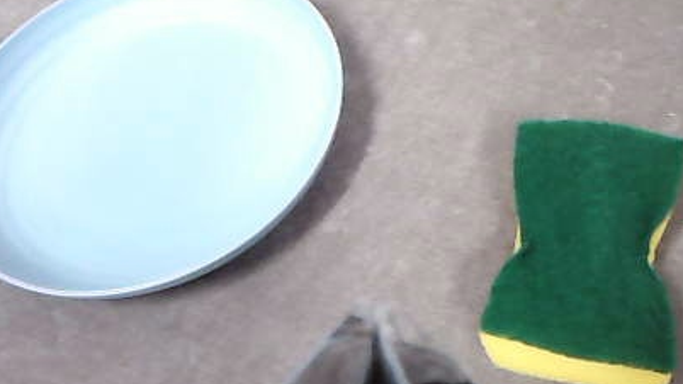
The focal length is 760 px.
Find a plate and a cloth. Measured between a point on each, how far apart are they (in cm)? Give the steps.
Plate: at (141, 126), depth ≈ 38.9 cm
Cloth: at (583, 250), depth ≈ 28.6 cm
Gap across the image ≈ 20.4 cm
Depth gap = 38.9 - 28.6 = 10.3 cm
Distance = √(gap across the image² + depth gap²) = √(20.4² + 10.3²) = 22.9 cm
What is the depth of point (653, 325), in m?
0.269
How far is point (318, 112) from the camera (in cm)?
36.6
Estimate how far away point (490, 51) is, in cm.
38.9
